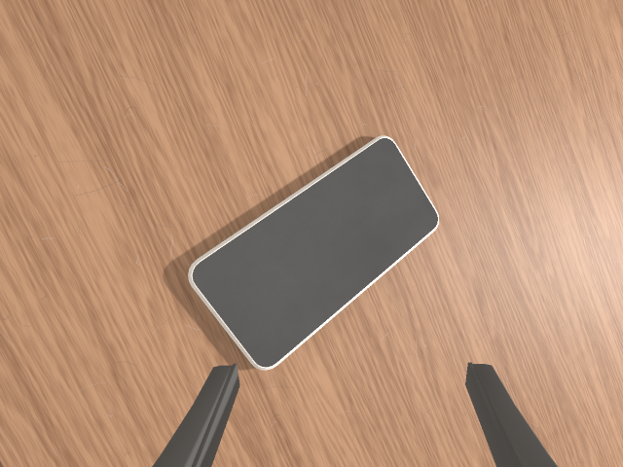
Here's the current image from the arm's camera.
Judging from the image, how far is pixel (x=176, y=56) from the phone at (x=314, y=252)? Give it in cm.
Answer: around 13cm
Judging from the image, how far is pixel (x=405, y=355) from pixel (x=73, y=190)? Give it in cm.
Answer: around 21cm
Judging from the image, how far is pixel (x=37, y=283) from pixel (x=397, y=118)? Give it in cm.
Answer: around 22cm
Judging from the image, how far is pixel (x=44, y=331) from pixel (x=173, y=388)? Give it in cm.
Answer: around 6cm
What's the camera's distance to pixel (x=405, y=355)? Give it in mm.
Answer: around 246mm
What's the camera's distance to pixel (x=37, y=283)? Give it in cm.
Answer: around 19cm
